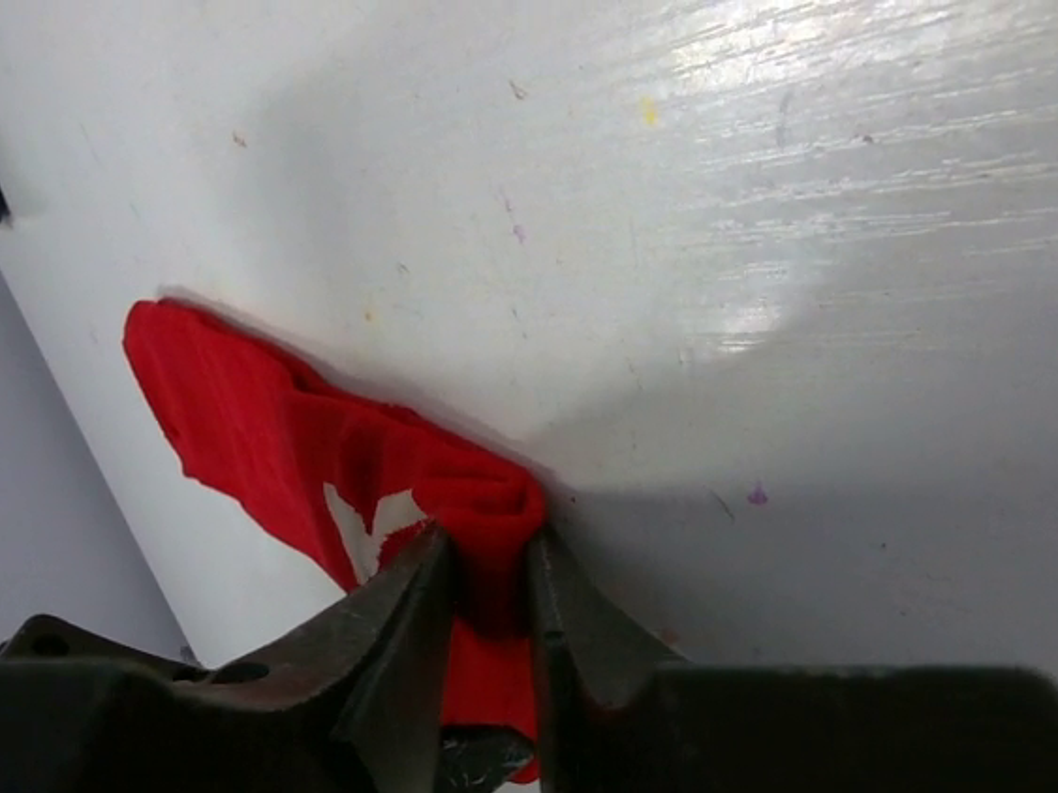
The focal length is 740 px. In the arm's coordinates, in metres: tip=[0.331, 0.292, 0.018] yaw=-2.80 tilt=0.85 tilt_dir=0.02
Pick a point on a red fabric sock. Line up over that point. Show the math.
Red fabric sock: at (339, 470)
Where the gripper would land: (521, 520)
Offset right in the picture ≈ -0.046 m
Offset up in the picture ≈ -0.005 m, after correcting for the viewing angle (in raw pixels, the point is above the landing spot)
Picture right, in the arm's axes = (cos(yaw), sin(yaw)) = (cos(-2.80), sin(-2.80)) = (-0.942, -0.335)
Picture up, in the arm's axes = (-sin(yaw), cos(yaw)) = (0.335, -0.942)
Move = offset right * picture right + offset up * picture up = -0.046 * (-0.942, -0.335) + (-0.005) * (0.335, -0.942) = (0.042, 0.020) m
New position = tip + move = (0.331, 0.292) + (0.042, 0.020) = (0.373, 0.312) m
Distance to move = sqrt(0.042^2 + 0.020^2) = 0.047 m
Lined up already (within 0.02 m)? 0.047 >= 0.02, so no
